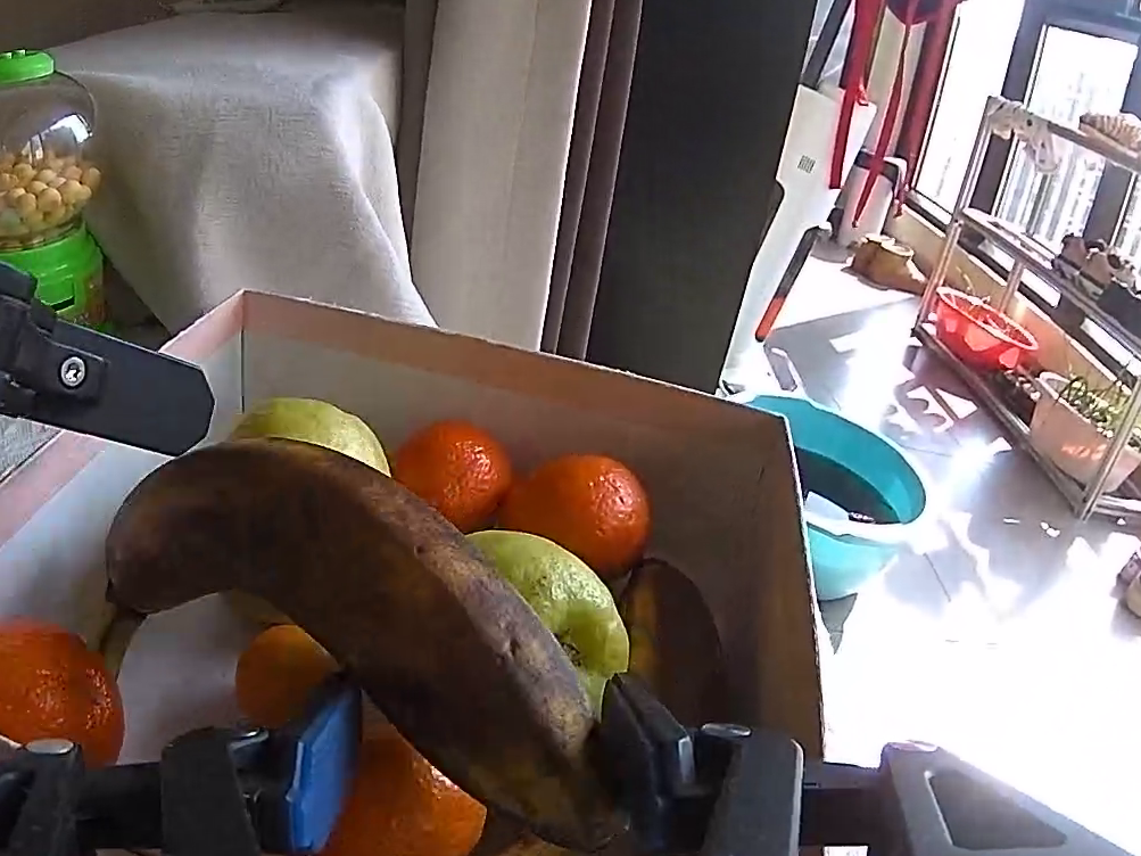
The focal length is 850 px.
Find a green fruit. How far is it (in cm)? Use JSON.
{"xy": [320, 413], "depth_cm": 23.8}
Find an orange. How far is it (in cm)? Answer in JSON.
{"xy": [29, 680], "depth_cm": 17.5}
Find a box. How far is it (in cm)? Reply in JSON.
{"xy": [718, 464], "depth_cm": 27.5}
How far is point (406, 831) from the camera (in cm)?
16.3
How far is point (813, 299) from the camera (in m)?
2.373
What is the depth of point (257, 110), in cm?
34.0
